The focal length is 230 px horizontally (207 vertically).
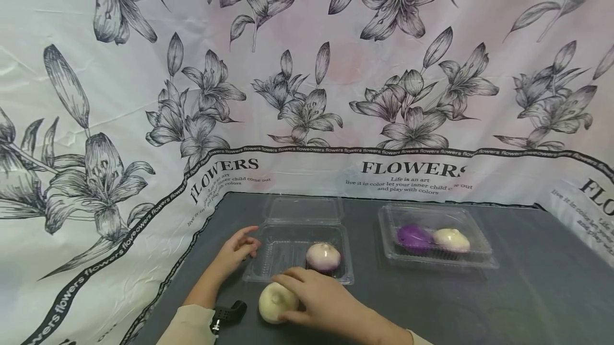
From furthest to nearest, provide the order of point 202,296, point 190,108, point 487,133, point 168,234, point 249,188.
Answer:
point 249,188
point 487,133
point 190,108
point 168,234
point 202,296

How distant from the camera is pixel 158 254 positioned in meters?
0.462

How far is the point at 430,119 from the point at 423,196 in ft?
0.903

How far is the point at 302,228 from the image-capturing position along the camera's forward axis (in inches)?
24.65

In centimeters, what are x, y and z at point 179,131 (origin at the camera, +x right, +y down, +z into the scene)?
(-26.8, -10.0, 50.9)

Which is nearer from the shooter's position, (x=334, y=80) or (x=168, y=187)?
(x=168, y=187)

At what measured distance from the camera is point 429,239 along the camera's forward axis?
0.572 m

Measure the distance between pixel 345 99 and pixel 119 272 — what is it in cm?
61.1

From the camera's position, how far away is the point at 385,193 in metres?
0.747

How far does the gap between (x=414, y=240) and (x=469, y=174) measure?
0.296m

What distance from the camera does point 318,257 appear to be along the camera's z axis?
52.0cm

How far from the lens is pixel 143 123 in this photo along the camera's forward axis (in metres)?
0.395

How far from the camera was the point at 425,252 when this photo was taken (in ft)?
1.896

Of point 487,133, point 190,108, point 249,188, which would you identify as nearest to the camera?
point 190,108

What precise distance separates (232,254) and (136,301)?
0.576ft

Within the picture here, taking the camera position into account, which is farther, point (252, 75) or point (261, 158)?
point (261, 158)

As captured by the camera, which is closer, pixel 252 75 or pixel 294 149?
pixel 252 75

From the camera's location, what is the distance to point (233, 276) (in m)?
0.530

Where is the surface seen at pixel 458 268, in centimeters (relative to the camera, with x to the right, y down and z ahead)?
(36.2, 24.5, 53.8)

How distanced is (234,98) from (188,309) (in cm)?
51.4

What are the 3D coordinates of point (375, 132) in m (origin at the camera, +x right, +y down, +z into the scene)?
(0.202, -0.124, 0.640)

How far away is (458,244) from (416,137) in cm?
31.1

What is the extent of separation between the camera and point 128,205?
1.223 ft
